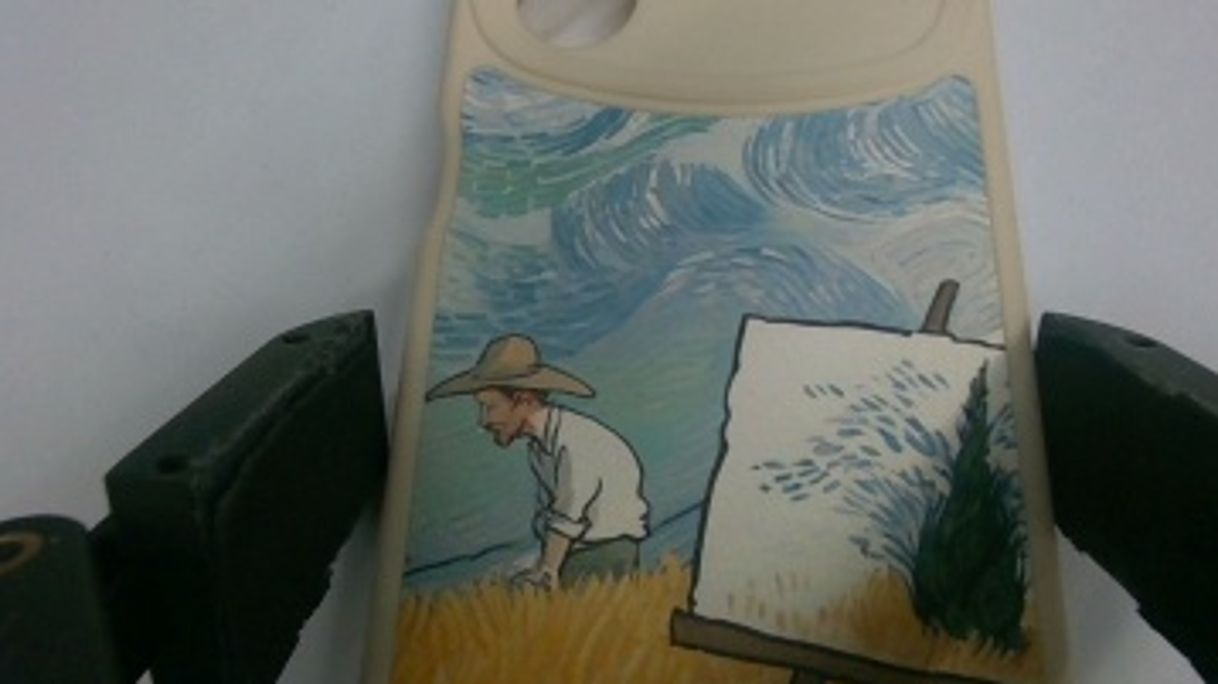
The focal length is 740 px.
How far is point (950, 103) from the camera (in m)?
0.097
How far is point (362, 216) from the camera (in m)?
0.118
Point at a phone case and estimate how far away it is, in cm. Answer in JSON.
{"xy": [719, 515], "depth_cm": 7.9}
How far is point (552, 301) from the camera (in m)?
0.088
